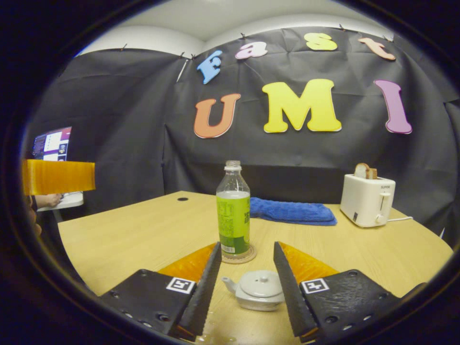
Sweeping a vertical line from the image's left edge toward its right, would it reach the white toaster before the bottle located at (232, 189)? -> No.
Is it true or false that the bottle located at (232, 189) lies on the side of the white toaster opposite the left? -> False.
